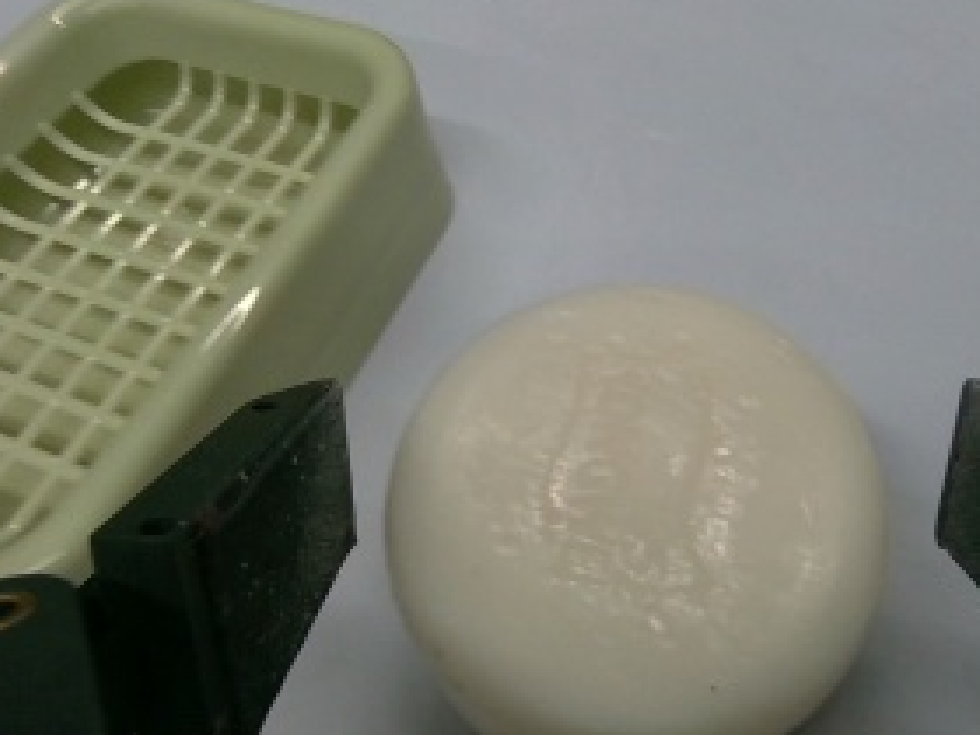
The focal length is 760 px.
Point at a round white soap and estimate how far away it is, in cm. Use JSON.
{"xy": [638, 491], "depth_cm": 9.3}
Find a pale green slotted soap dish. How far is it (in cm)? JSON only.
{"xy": [145, 225], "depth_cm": 14.7}
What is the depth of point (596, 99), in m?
0.183
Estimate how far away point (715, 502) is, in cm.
9.2
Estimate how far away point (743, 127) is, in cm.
17.7
